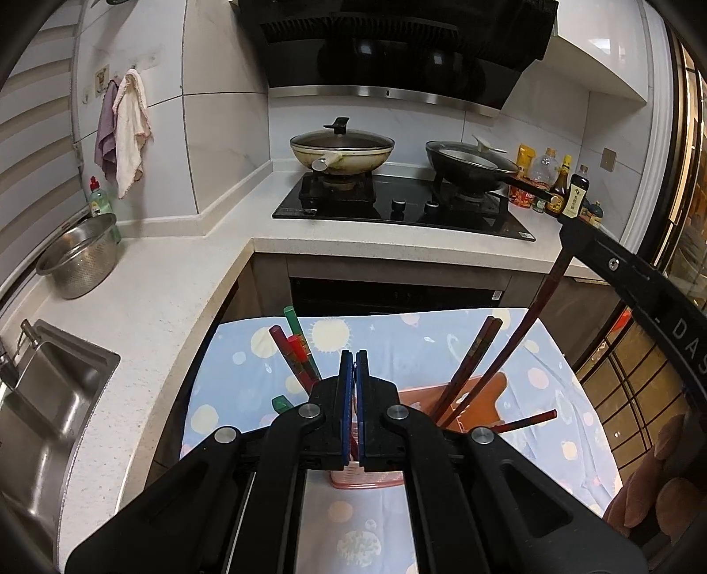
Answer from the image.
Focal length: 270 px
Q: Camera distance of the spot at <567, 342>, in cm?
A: 82.8 centimetres from the camera.
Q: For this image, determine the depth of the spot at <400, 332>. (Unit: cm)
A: 45.1 centimetres.
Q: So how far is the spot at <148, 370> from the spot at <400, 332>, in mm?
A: ~408 millimetres
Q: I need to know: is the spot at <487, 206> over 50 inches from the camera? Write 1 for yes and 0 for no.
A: 0
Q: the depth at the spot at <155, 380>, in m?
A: 0.287 metres.
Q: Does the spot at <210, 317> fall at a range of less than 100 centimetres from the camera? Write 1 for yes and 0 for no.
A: 1
